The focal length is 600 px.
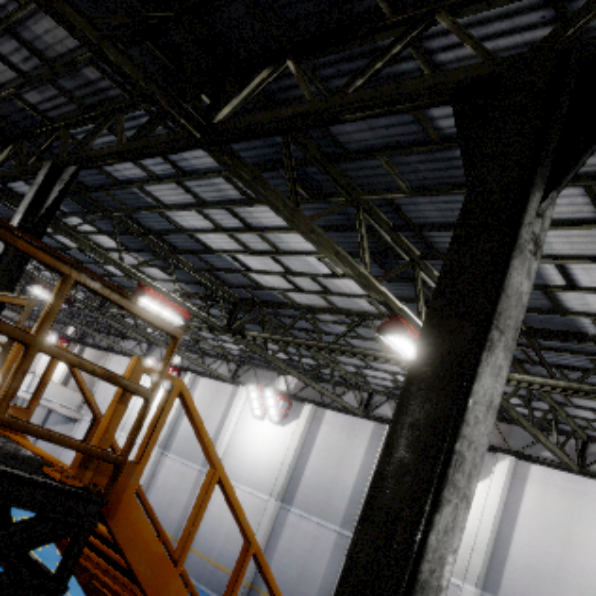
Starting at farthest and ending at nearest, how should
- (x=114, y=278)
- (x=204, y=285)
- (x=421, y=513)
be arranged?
(x=114, y=278) → (x=204, y=285) → (x=421, y=513)

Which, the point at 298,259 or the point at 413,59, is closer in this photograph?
the point at 413,59

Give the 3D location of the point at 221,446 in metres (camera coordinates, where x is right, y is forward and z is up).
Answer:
(-3.34, 25.94, -6.39)

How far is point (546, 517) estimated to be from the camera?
1726 cm

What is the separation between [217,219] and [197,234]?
153 centimetres

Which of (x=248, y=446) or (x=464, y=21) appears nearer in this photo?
(x=464, y=21)

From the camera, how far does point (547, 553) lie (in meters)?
16.8

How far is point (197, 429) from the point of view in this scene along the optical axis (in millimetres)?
5024

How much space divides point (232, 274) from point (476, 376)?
12.7 m

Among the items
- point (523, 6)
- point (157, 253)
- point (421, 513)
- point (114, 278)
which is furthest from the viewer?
point (114, 278)

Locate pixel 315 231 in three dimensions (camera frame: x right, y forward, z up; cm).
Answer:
(24, 866, 96)

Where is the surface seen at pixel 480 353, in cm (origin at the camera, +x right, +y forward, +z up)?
(102, 346, -32)

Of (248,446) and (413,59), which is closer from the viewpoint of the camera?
(413,59)

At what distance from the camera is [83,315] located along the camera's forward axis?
110ft

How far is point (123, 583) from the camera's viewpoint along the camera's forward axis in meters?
5.48

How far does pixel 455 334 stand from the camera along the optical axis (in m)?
3.58

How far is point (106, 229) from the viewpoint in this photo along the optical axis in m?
16.3

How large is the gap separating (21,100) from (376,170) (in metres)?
6.59

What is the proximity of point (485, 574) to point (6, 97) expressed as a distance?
17.1 meters

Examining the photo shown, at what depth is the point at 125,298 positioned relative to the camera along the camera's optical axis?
419 centimetres

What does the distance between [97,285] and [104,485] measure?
5.00ft

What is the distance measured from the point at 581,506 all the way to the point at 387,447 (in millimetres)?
15933

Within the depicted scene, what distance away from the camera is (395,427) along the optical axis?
11.6 ft
